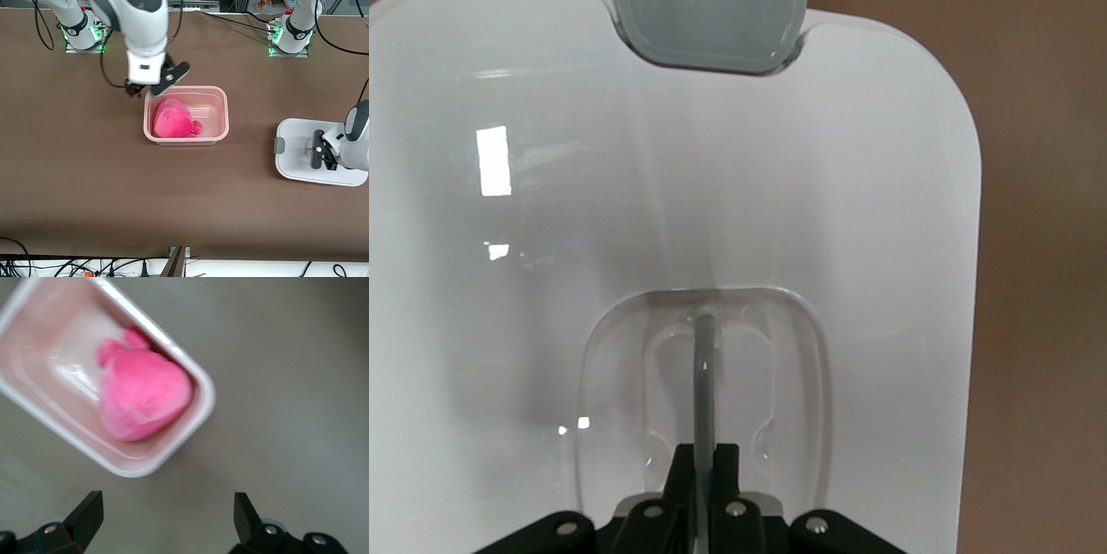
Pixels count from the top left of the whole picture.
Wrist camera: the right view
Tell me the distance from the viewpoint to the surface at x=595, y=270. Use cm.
20.8 cm

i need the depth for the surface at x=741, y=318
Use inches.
9.0 in

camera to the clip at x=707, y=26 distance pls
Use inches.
7.8 in

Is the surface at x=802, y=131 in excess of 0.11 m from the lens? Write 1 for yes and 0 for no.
1

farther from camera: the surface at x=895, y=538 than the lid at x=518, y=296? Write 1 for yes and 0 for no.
1

